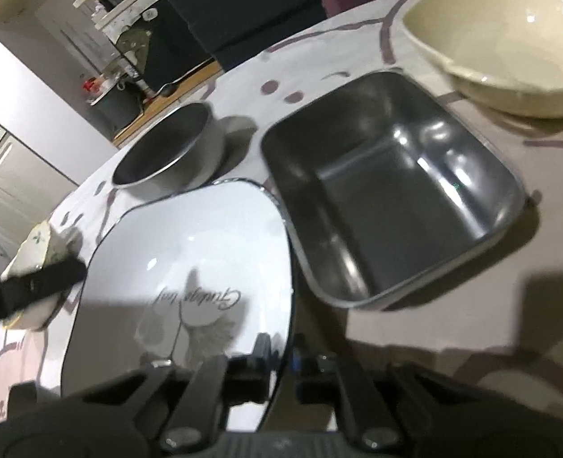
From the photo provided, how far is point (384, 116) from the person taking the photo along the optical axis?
19.2cm

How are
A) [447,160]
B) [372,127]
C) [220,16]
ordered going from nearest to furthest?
[447,160] → [372,127] → [220,16]

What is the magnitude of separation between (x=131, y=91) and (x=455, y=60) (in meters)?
2.061

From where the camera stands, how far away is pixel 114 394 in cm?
6.8

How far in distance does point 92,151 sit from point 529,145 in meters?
2.227

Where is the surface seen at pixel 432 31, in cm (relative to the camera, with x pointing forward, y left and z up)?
(20.0, -11.2, 15.2)

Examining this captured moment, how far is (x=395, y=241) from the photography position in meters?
0.155

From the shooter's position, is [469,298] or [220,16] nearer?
[469,298]

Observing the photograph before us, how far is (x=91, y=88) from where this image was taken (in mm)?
1664

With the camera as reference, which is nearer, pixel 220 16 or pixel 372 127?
pixel 372 127

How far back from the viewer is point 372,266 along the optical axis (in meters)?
0.154

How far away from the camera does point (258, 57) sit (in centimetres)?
32.3

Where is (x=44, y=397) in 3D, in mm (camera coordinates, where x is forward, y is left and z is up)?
(173, 174, -116)

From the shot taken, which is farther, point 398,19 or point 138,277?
point 398,19

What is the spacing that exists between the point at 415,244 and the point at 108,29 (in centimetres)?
199.7

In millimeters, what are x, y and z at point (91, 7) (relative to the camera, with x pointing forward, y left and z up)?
(1360, 1071, 1304)

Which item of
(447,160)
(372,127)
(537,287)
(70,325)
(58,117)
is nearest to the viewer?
(537,287)

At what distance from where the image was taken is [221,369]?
0.083m

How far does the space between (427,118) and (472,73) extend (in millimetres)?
41

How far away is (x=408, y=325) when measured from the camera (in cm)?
12.4

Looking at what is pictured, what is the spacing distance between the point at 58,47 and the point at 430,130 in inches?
94.84

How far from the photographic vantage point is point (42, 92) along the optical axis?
1.441 metres

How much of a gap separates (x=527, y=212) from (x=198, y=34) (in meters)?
0.992
